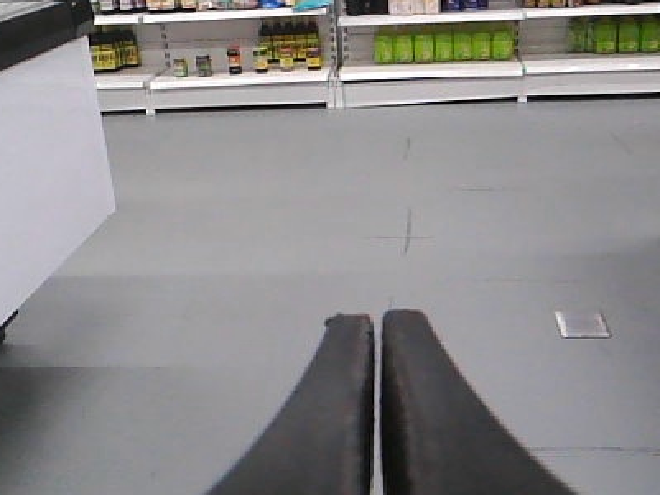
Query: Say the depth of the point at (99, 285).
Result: Approx. 2.38 m
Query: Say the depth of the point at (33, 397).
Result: Approx. 1.89 m
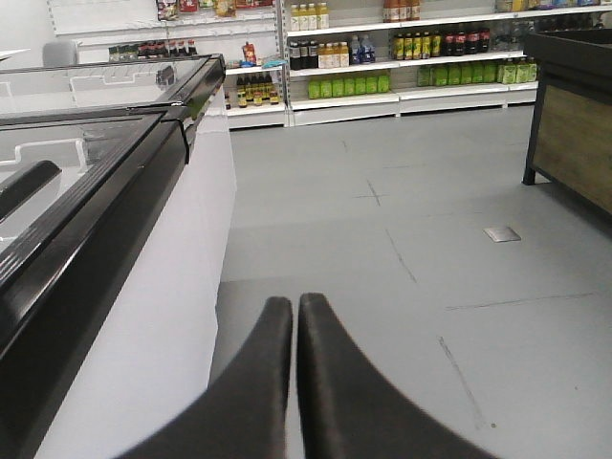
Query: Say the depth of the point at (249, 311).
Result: Approx. 1.68 m
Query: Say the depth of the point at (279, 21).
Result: Approx. 3.92 m
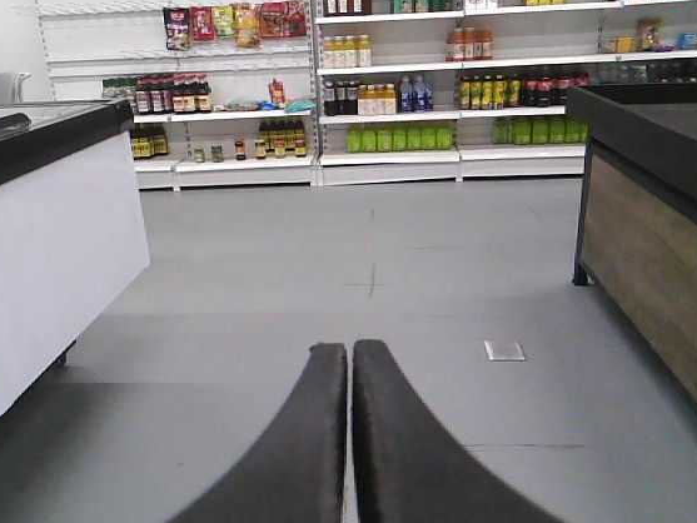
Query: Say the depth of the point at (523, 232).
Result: Approx. 3.02 m
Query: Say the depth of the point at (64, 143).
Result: Approx. 1.43 m
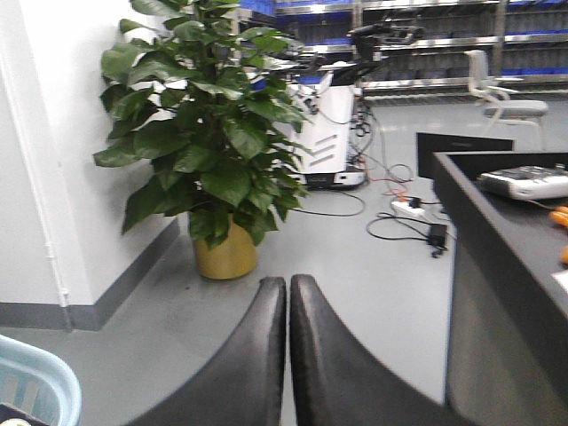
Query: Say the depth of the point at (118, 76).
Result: Approx. 1.60 m
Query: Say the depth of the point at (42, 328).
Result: Approx. 1.75 m
